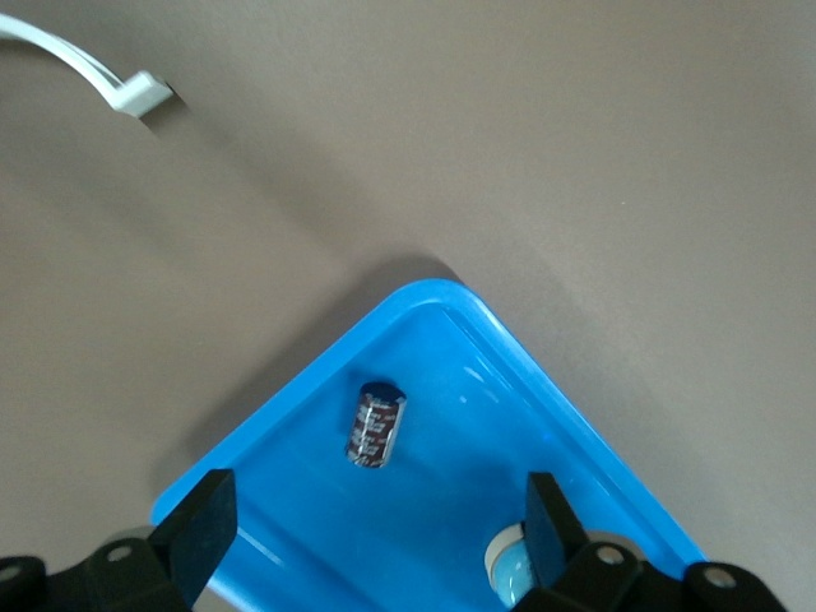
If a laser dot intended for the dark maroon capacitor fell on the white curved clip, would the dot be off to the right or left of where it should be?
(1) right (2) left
2
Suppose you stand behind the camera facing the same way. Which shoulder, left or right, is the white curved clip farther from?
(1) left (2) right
2
